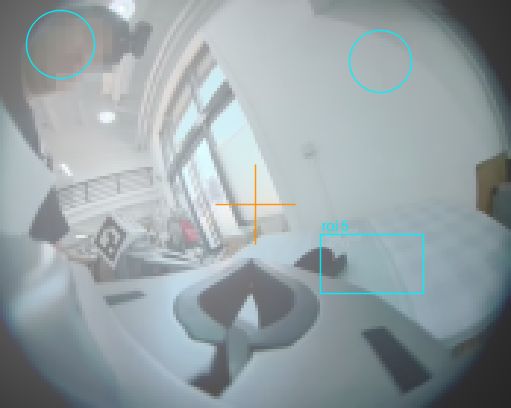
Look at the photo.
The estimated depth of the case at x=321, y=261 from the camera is 0.3 m.
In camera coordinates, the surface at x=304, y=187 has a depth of 0.9 m.
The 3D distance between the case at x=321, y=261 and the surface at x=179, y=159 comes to 3.1 m.
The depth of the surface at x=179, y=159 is 2.4 m.
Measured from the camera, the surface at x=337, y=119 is 0.6 m away.
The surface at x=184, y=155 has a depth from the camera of 2.3 m.
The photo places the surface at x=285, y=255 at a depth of 0.5 m.
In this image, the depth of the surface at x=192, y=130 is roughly 1.9 m.
